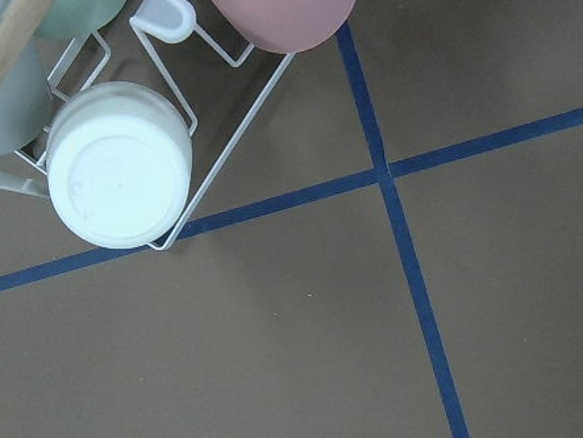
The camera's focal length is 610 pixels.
**Depth to pixel <230, 96>, please. Answer in centimeters.**
I'd estimate 41.1 centimetres.

**Give me the range from the camera to pixel <304, 232>. Answer in centimeters.**
Roughly 40.6 centimetres.

**Please verify whether the lens is less than 90 centimetres from pixel <212, 229>. (Y/N)**
Y

**What's the camera depth reading for pixel <80, 154>, in centimeters?**
I'd say 24.3 centimetres.

**please estimate depth for pixel <198, 190>
Answer in centimeters.**
Approximately 41.0 centimetres.

